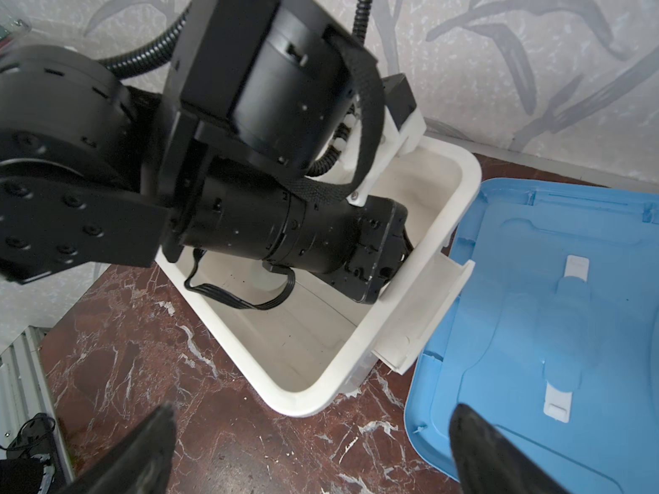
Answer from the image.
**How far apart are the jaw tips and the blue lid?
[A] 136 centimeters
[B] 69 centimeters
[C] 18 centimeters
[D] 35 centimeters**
[D] 35 centimeters

